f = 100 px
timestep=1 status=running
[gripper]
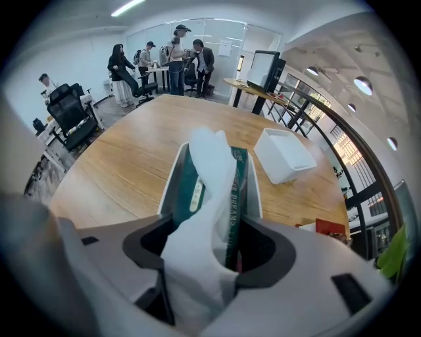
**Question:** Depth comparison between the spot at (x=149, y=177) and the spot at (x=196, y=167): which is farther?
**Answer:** the spot at (x=149, y=177)

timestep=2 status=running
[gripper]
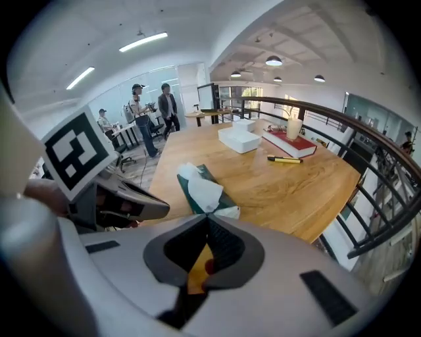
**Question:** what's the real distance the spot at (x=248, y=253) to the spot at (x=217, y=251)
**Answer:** 5.3 centimeters

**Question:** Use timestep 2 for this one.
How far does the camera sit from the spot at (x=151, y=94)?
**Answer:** 266.3 centimeters

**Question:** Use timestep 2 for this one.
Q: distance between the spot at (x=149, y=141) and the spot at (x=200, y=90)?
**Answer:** 158.9 centimeters

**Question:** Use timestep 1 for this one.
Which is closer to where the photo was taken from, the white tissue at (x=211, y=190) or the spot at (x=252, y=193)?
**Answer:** the white tissue at (x=211, y=190)

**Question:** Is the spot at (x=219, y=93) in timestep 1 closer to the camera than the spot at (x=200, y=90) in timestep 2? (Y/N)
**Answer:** N

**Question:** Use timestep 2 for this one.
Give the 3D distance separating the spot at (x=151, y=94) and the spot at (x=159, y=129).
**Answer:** 127.7 centimeters

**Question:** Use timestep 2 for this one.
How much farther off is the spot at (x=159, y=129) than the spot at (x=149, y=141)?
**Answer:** 111.3 centimeters

